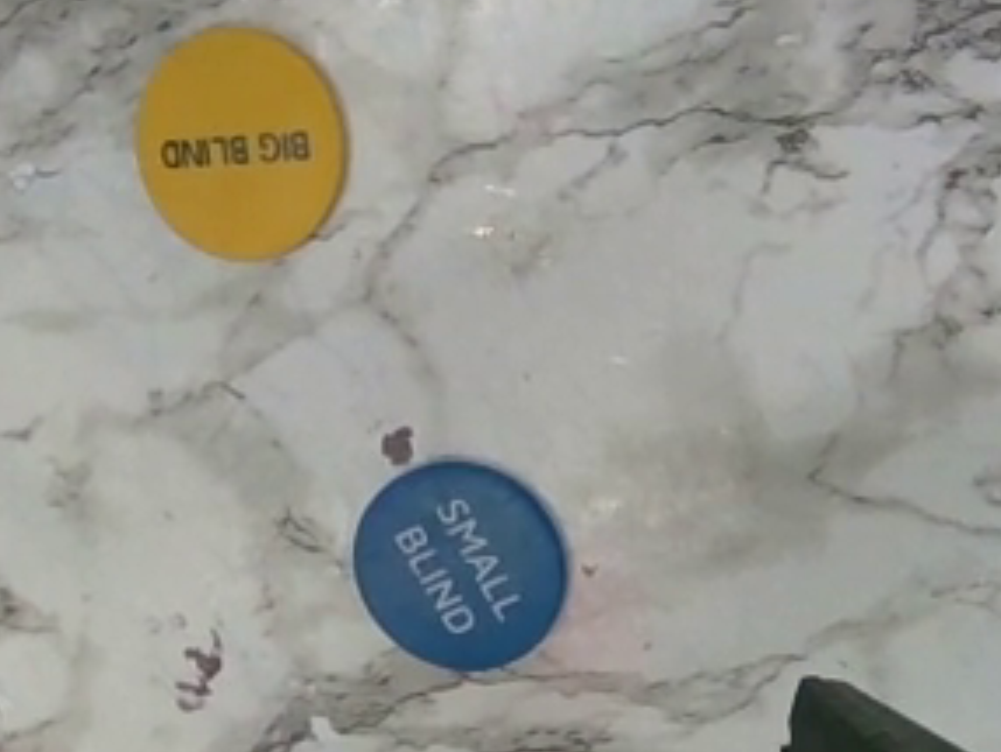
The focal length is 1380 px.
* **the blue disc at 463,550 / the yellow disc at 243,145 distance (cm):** 9.9
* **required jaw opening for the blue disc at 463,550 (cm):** 4.9
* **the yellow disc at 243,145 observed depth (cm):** 28.9
